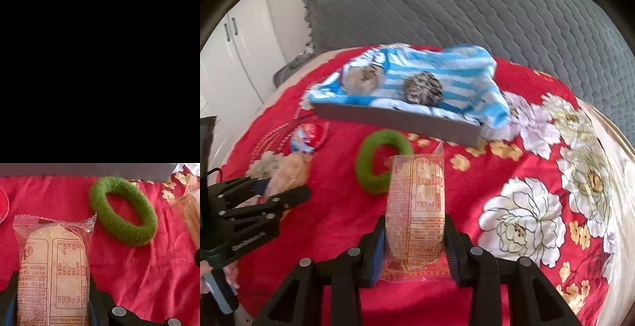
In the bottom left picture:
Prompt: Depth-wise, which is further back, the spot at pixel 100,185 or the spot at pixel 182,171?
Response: The spot at pixel 182,171.

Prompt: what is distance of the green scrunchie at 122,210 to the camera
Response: 20.3 cm.

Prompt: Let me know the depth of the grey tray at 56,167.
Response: 19.6 cm.

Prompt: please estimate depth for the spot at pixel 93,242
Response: 17.5 cm.

